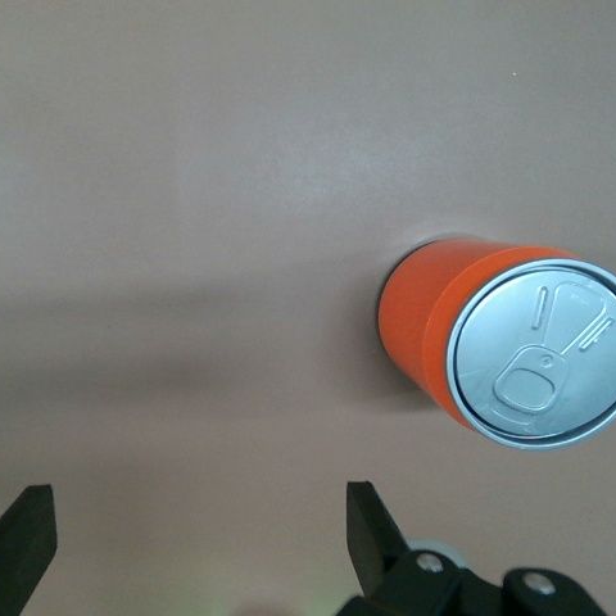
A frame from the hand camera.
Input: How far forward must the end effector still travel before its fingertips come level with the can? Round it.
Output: 25 centimetres
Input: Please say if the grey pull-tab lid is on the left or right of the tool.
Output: right
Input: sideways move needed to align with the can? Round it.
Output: right 25 centimetres
